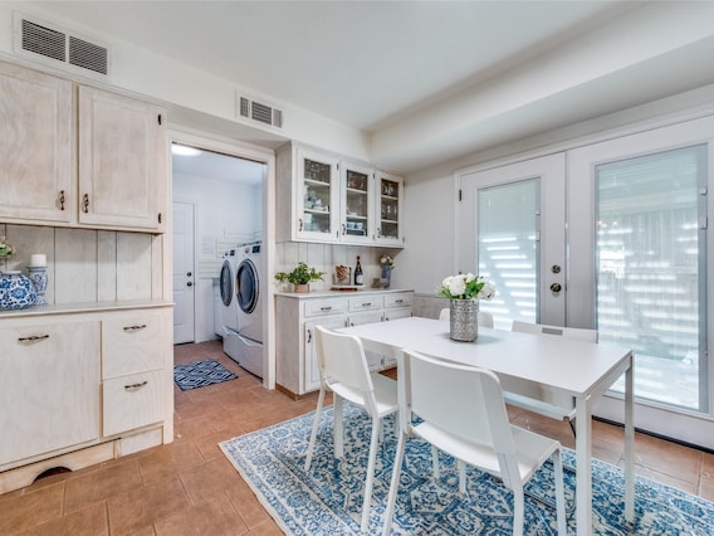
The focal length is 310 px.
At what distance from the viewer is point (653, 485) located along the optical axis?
5.48 feet

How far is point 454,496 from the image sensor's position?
61.4 inches

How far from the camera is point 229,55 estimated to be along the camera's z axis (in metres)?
2.06

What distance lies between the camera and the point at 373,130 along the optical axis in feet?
10.6

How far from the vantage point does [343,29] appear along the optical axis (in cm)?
186

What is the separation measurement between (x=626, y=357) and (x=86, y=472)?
279 cm

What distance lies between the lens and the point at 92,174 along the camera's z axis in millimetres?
1836

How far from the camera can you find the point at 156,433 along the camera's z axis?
1.99 meters

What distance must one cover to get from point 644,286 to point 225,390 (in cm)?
341

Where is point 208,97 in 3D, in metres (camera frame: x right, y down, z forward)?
(-1.08, -1.23, 2.24)

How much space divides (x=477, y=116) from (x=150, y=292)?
2777 millimetres

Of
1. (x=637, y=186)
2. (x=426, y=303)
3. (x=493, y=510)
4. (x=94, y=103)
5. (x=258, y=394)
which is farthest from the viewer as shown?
(x=426, y=303)

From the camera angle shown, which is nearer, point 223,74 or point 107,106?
point 107,106

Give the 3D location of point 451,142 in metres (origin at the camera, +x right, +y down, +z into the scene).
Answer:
(0.84, -1.11, 2.80)

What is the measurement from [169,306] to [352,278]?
194 centimetres

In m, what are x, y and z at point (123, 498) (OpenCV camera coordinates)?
(-1.16, 1.15, 1.53)

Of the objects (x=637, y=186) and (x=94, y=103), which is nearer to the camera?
(x=94, y=103)

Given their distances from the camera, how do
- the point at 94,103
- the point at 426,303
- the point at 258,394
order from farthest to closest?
1. the point at 426,303
2. the point at 258,394
3. the point at 94,103

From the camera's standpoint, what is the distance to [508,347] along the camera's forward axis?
1499mm

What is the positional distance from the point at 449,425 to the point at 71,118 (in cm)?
251

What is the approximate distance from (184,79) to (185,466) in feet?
8.13

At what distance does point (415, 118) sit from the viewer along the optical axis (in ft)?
9.37
